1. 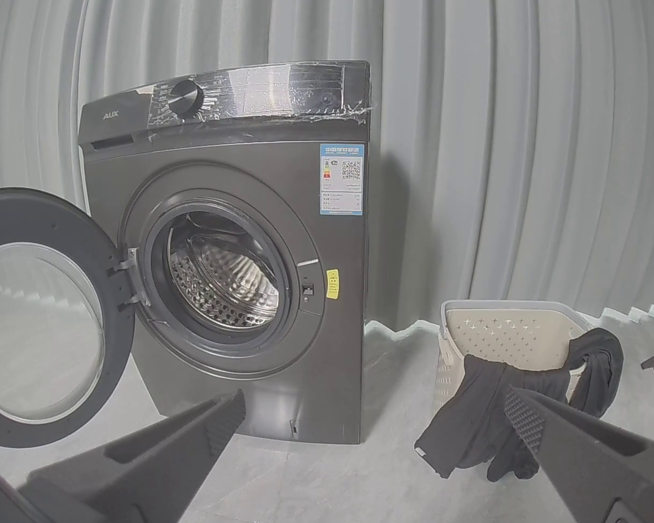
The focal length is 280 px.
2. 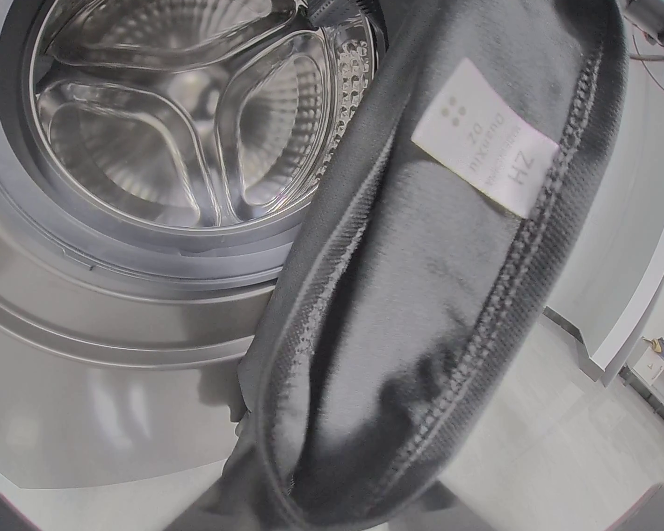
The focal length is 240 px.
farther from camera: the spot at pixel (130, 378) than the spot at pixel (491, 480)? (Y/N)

N.

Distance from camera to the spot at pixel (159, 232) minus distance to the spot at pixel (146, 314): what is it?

42 mm.

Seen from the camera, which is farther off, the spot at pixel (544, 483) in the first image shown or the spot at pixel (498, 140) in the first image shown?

The spot at pixel (498, 140) in the first image shown.

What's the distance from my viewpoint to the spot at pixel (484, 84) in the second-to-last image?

744 mm.

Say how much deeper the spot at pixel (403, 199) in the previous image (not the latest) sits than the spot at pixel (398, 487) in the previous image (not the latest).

397 mm.

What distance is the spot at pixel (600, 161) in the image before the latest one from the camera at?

755 mm.

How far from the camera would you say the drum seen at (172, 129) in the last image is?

309 mm.

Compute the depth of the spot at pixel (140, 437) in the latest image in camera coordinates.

159 mm.

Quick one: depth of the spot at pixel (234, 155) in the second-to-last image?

429 mm.

